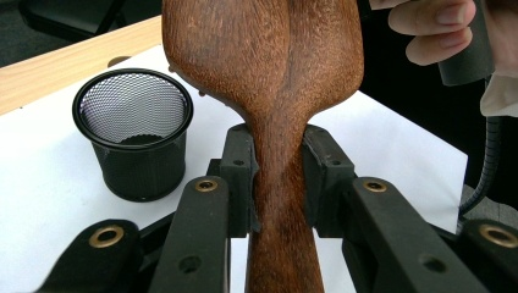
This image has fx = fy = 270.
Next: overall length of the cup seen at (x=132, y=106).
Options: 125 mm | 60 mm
125 mm
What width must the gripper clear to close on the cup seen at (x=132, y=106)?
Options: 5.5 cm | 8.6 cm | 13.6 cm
8.6 cm
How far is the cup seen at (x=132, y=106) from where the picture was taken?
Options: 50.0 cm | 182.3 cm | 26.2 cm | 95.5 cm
26.2 cm
